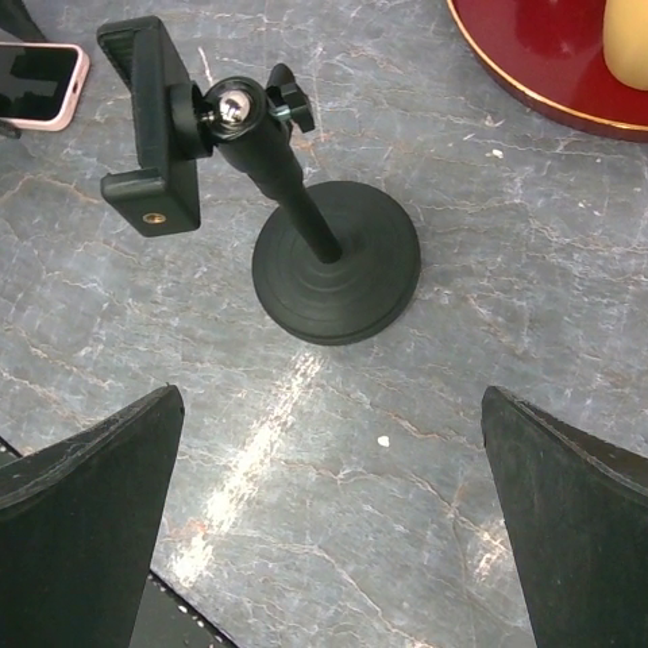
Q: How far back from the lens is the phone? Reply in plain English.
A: The distance from the camera to the phone is 0.439 m.
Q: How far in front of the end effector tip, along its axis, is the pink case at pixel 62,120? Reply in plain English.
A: Along the tool axis, the pink case sits beyond the tool tip by 0.325 m.
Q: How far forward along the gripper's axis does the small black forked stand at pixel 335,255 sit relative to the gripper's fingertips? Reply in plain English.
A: The forward offset of the small black forked stand at pixel 335,255 from the gripper's fingertips along the gripper's pointing direction is 0.165 m.
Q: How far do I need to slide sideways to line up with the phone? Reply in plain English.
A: To be in line with the phone, the fingertips should slide 0.254 m to the left.
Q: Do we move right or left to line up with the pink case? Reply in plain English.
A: Compared with the jaws, the pink case is off to the left.
